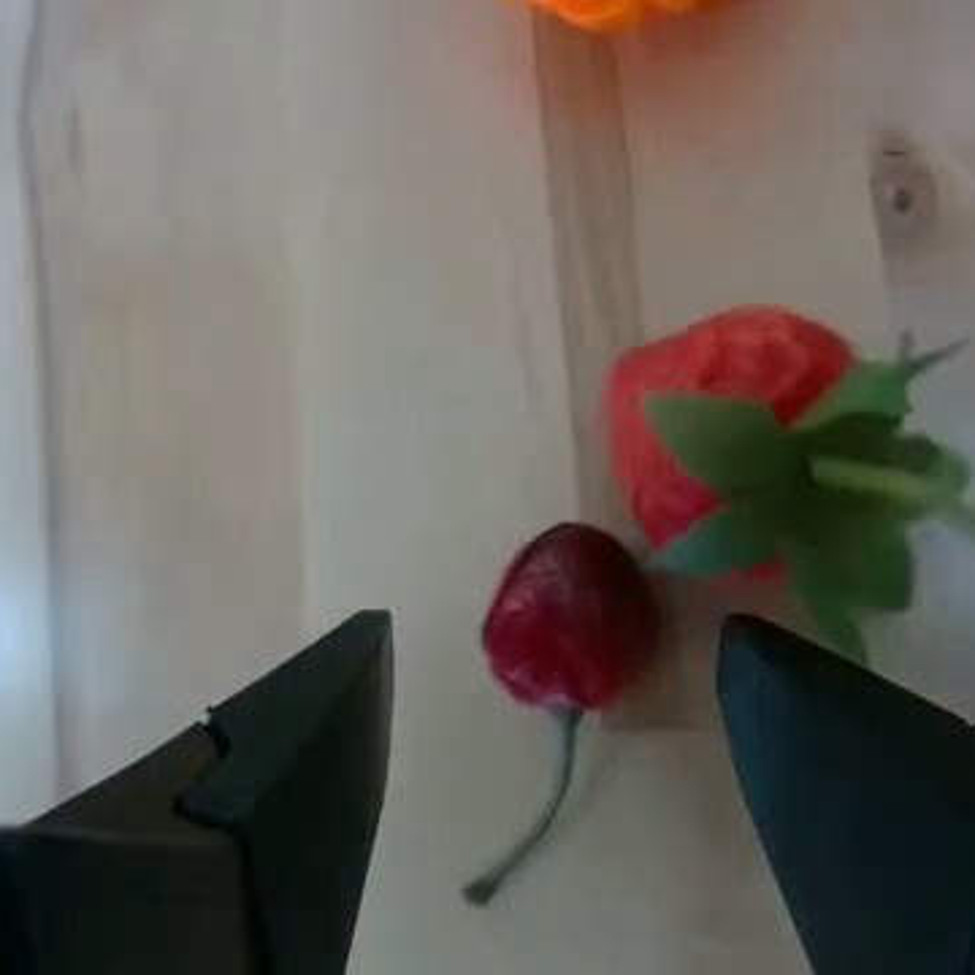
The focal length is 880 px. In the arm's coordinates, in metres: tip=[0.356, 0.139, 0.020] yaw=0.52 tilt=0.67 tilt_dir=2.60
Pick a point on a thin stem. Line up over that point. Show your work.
Thin stem: at (564, 765)
Where the gripper would land: (559, 649)
Error right in the picture ≈ -0.004 m
Error up in the picture ≈ -0.015 m
Picture right, in the arm's axes = (cos(yaw), sin(yaw)) = (cos(0.52), sin(0.52)) = (0.868, 0.497)
Picture up, in the arm's axes = (-sin(yaw), cos(yaw)) = (-0.497, 0.868)
Move = error right · picture right + error up · picture up = -0.004 · (0.868, 0.497) + (-0.015) · (-0.497, 0.868) = (0.004, -0.015) m
New position = tip + move = (0.356, 0.139) + (0.004, -0.015) = (0.360, 0.124) m
Length of the move = √(0.004² + (-0.015)²) = 0.016 m
Lined up already (within 0.02 m)? 0.016 < 0.02, so yes
